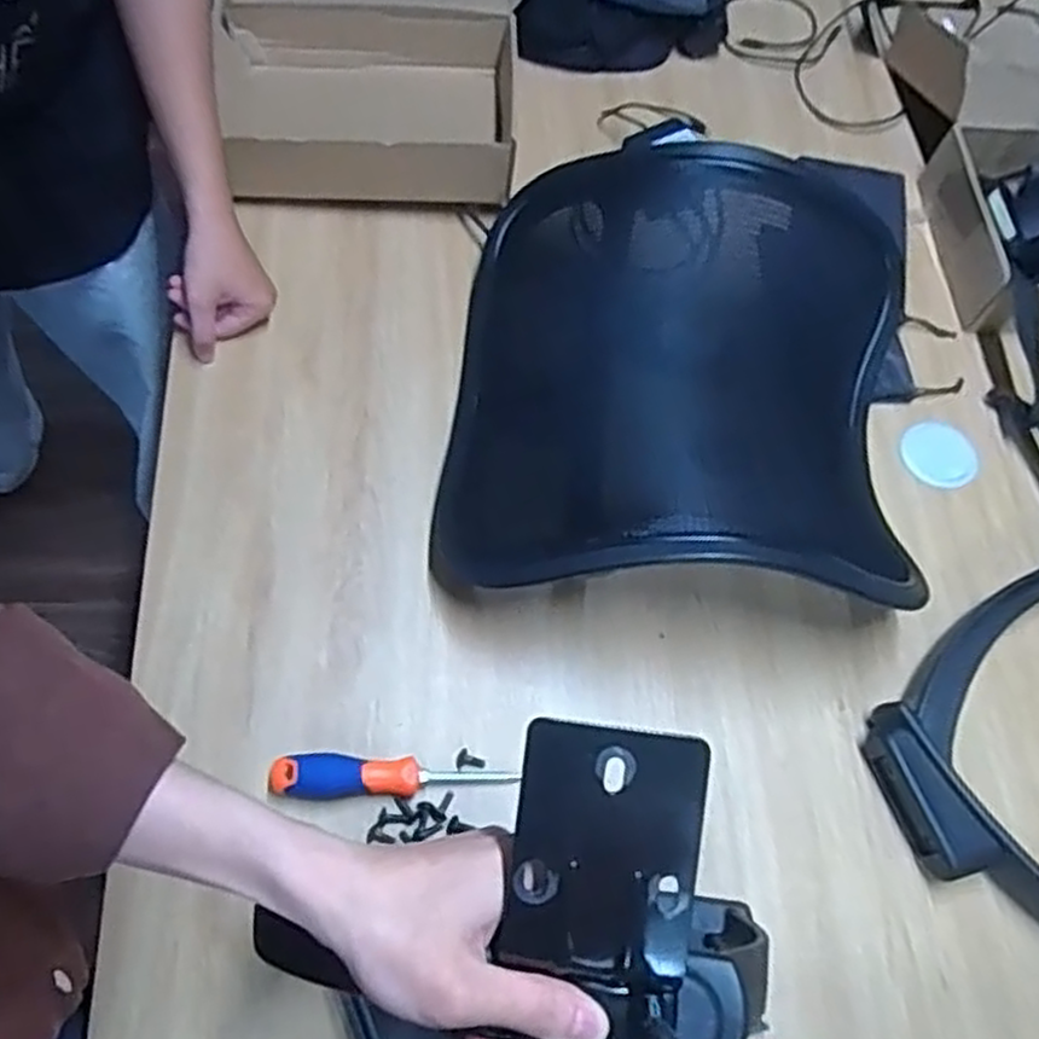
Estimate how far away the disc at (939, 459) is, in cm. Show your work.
Opposite edges: (899, 455), (977, 455)
True span: about 7.0 cm
Apparent span = 977 - 899 = 78 px
Focal length: about 880 px
Distance from the camera = focal length * true span / apparent span = 880 * 7.0 / 78 = 79.0 cm
